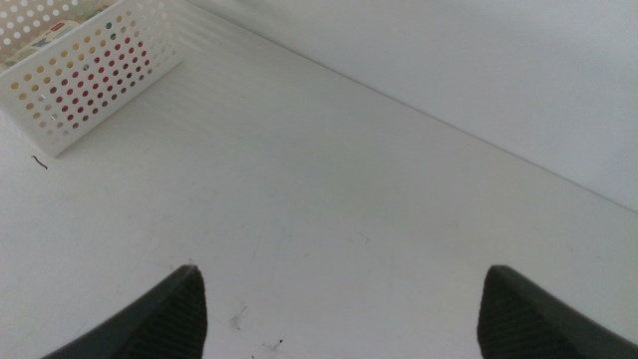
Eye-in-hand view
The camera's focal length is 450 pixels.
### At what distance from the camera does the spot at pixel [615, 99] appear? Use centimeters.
46

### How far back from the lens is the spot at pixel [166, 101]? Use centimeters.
64

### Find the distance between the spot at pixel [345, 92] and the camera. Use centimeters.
66

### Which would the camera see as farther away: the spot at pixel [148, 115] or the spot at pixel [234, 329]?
spot at pixel [148, 115]

